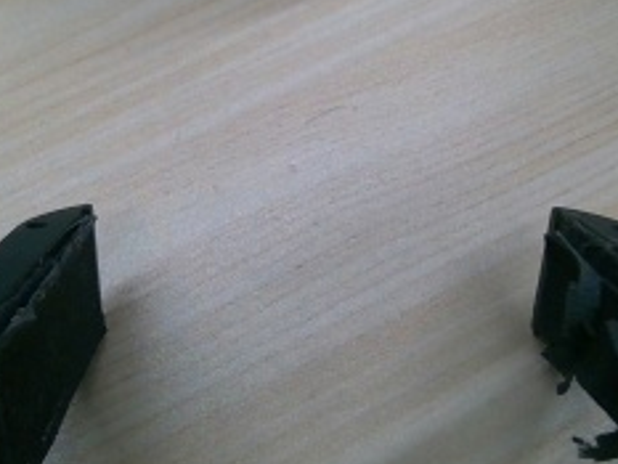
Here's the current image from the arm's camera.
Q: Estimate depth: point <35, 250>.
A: 7.4 cm.
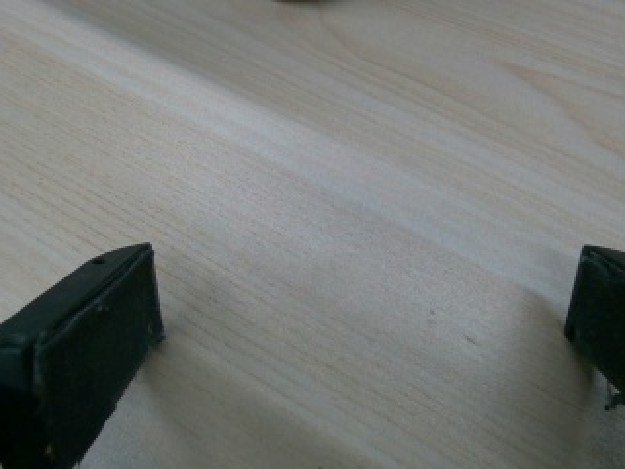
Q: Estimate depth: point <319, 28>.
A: 14.5 cm.
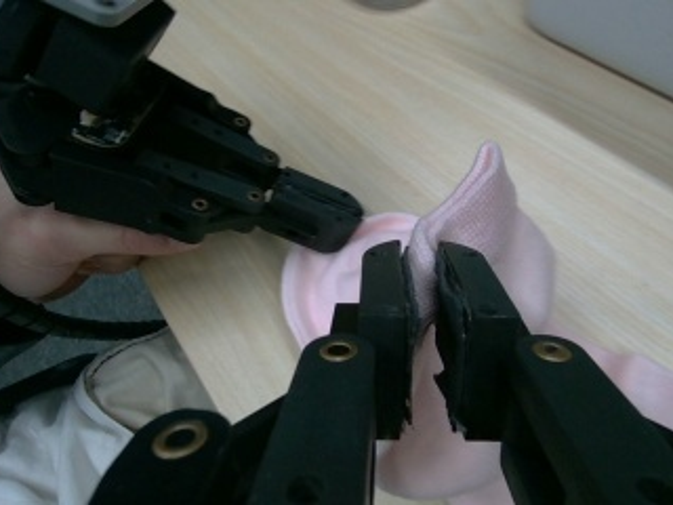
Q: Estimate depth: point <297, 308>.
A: 20.0 cm.
